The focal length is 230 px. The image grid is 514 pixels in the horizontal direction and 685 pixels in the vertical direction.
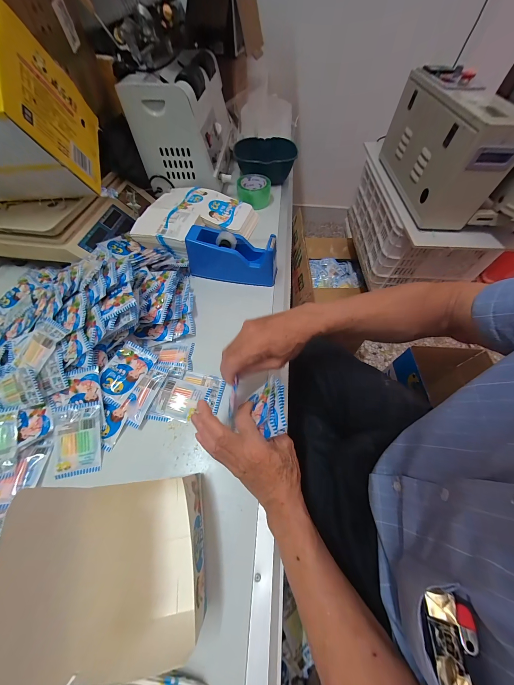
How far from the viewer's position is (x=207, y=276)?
1.796 feet

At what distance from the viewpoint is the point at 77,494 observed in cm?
22.4

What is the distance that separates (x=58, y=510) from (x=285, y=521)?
0.231 m

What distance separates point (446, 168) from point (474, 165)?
0.066 meters

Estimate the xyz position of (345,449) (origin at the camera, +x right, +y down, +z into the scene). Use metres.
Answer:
(0.157, 0.189, 0.398)

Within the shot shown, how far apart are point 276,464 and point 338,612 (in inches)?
5.35

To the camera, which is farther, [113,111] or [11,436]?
[113,111]

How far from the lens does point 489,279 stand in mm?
1460

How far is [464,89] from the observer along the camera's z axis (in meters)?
0.685

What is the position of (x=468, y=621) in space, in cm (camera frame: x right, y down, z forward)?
(14.9, 19.7, 16.0)

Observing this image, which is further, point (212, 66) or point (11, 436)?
point (212, 66)

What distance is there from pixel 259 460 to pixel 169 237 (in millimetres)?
530

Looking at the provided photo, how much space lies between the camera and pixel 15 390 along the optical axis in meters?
0.357

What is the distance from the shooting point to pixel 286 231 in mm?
758

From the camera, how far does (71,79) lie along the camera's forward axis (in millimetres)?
456

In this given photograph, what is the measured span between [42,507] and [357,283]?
78.1cm

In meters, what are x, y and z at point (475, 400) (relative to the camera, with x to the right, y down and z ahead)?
(0.224, 0.060, 0.232)

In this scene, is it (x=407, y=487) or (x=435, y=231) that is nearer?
(x=407, y=487)

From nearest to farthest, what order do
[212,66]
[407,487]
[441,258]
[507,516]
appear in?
1. [507,516]
2. [407,487]
3. [212,66]
4. [441,258]

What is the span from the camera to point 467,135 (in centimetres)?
58.2

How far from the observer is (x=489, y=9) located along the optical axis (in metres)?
0.964

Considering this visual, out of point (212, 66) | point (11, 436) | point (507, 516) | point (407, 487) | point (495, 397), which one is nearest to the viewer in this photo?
point (507, 516)

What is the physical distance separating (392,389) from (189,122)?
0.784 m
